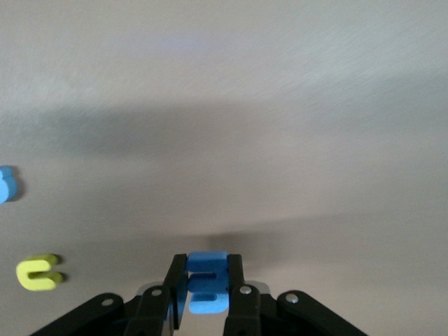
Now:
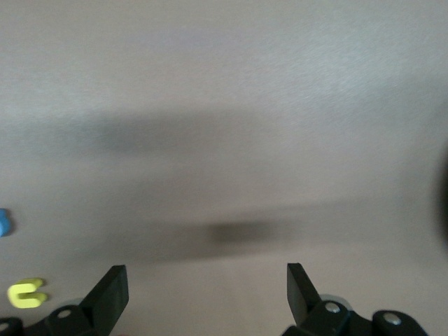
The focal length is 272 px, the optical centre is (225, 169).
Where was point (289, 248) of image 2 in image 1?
[365, 218]
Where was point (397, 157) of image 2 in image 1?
out of view
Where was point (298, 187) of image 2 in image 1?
[384, 141]
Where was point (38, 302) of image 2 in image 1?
[54, 284]
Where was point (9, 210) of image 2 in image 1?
[18, 168]
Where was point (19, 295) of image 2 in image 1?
[31, 275]
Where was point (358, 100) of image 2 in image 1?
out of view
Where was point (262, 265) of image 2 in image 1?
[331, 239]
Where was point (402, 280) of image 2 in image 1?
out of view
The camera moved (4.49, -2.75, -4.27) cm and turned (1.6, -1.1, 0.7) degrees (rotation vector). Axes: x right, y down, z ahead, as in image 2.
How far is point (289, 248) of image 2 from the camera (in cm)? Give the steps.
Same point in image 1: (365, 218)
Lens distortion: small
With the camera's turn undone = (365, 218) rotated by (-1.6, 1.1, -0.7) degrees = (373, 225)
Disparity in x = 373 - 289 = 84 px
Pixels from centre = 373 - 225 = 148 px
Depth = (focal length × move right - pixels from centre × move ahead) / disparity = (272 × 4.49 - 148 × (-4.27)) / 84 = (1221.28 - (-631.96)) / 84 = 1853.24 / 84 = 22.1 cm
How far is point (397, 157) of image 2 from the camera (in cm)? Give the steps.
Same point in image 1: out of view, so can't triangulate
Estimated depth ≈ 19.9 cm
